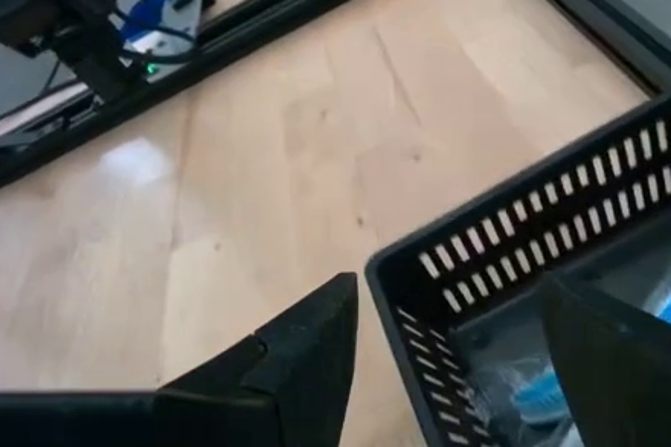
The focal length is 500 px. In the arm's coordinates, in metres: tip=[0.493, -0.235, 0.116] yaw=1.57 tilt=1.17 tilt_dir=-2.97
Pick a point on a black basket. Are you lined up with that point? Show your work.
Black basket: pixel (592, 217)
Spot straight below the gripper: (534, 443)
Error right in the image ≈ 0.043 m
Error up in the image ≈ 0.078 m
Image right, in the arm's axes = (cos(yaw), sin(yaw)) = (cos(1.57), sin(1.57)) = (0.001, 1.000)
Image up, in the arm's axes = (-sin(yaw), cos(yaw)) = (-1.000, 0.001)
Move = error right · image right + error up · image up = 0.043 · (0.001, 1.000) + 0.078 · (-1.000, 0.001) = (-0.078, 0.043) m
Goal = tip + move = (0.493, -0.235) + (-0.078, 0.043) = (0.415, -0.192) m
Distance to move = √((-0.078)² + 0.043²) = 0.089 m
Lined up (within 0.02 m)? 0.089 ≥ 0.02, so no
